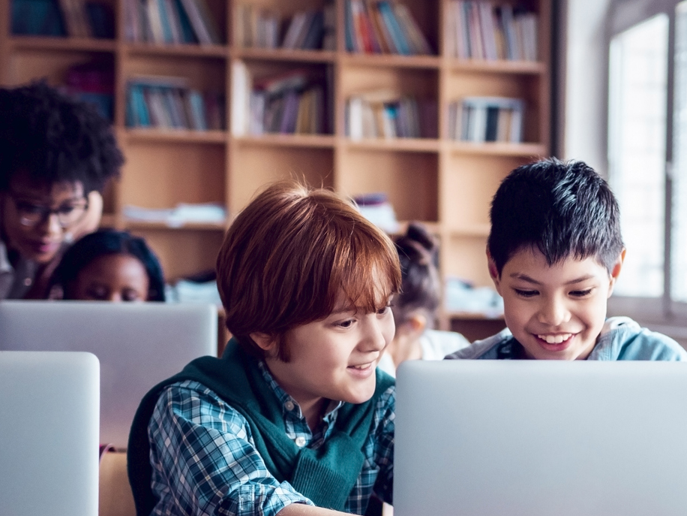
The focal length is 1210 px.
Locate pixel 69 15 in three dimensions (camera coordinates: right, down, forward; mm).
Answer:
(-1031, -921, 4844)

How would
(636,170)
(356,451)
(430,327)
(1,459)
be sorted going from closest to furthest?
(1,459) → (356,451) → (430,327) → (636,170)

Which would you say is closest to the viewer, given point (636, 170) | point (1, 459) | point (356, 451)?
point (1, 459)

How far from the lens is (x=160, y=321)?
2.03 m

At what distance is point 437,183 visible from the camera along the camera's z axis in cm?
515

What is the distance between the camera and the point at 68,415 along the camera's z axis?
3.99ft

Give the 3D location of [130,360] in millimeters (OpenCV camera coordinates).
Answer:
(-346, 171, 2047)

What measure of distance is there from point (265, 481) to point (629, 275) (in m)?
3.46

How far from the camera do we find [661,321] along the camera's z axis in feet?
14.3

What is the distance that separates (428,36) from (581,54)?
66cm

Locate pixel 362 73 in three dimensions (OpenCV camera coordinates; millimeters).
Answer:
(86, -770, 5144)

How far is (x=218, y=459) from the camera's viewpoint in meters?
1.44

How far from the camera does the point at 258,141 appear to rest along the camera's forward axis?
4911 mm

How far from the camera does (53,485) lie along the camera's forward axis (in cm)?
123

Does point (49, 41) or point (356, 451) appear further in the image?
point (49, 41)

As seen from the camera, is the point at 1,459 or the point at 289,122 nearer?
the point at 1,459

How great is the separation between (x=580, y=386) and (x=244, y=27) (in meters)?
4.01

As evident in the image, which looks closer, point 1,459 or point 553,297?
point 1,459

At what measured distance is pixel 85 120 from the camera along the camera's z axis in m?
2.87

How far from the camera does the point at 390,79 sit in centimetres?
516

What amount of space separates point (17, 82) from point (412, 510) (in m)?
3.97

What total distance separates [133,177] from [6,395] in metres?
3.91

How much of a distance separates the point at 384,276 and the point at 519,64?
357cm
